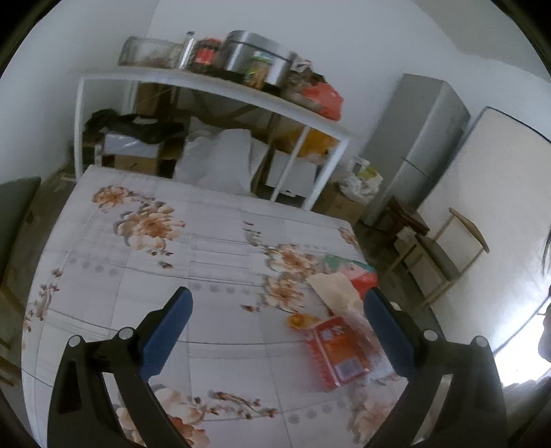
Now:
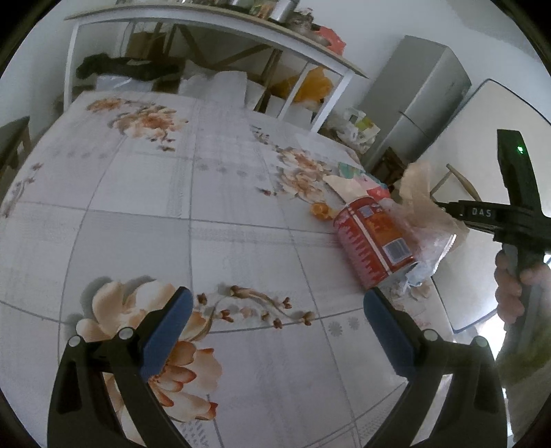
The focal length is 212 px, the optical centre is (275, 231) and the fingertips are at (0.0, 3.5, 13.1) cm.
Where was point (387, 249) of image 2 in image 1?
[338, 368]
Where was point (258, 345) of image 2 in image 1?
[234, 429]
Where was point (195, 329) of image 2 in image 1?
[193, 417]
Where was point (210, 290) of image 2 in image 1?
[203, 394]
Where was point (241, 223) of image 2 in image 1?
[227, 343]
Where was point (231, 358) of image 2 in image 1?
[216, 435]
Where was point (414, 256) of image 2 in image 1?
[365, 371]
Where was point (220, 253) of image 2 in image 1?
[210, 368]
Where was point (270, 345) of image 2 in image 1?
[242, 429]
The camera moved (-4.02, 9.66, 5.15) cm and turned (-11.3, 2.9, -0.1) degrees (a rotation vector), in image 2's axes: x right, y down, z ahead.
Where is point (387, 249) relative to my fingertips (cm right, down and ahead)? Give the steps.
Same point in image 1: (338, 368)
Lens distortion: too large to triangulate
Estimated depth ~ 17.5 cm
Right of the camera ~ 10.3 cm
Down from the camera ~ 1.6 cm
From the fingertips = (right, down, depth) - fingertips = (10.3, 1.6, 17.5) - (0.0, 3.5, 13.1) = (10.3, -1.9, 4.4) cm
Between the fingers? no
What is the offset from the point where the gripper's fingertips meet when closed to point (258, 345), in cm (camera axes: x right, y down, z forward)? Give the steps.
Same point in image 1: (234, 429)
Lens distortion: too large to triangulate
Estimated depth ~ 13.0 cm
Right of the camera ~ -1.1 cm
Down from the camera ~ 7.8 cm
From the fingertips = (right, down, depth) - fingertips = (-1.1, 7.8, 13.0) - (0.0, 3.5, 13.1) = (-1.1, 4.3, -0.1) cm
Between the fingers? no
